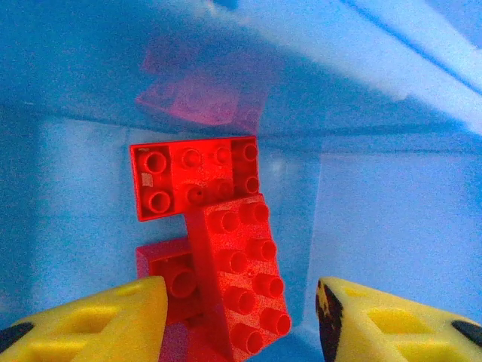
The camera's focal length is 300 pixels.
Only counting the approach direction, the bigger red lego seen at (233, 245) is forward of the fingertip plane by 2.9 cm.
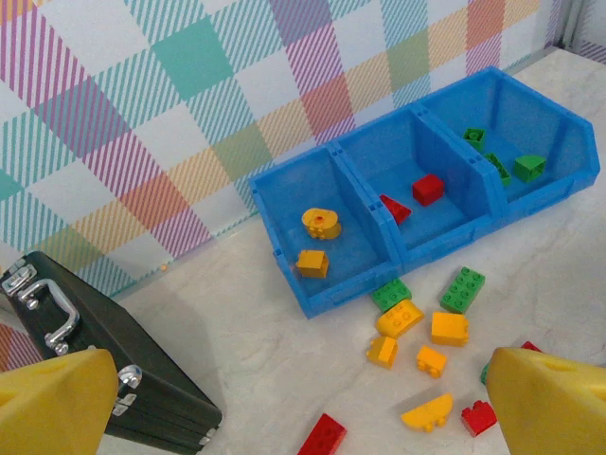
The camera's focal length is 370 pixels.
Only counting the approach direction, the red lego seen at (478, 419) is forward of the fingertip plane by 20.1 cm.
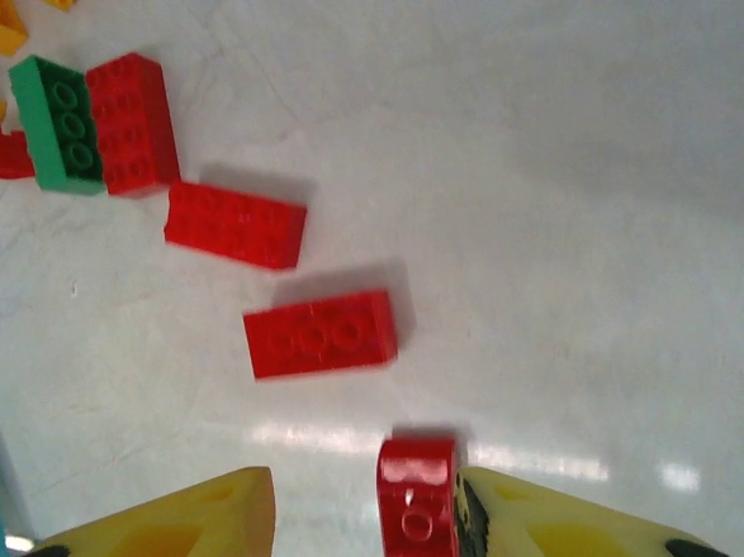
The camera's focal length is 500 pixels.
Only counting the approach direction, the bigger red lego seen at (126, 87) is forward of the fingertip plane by 19.2 cm.
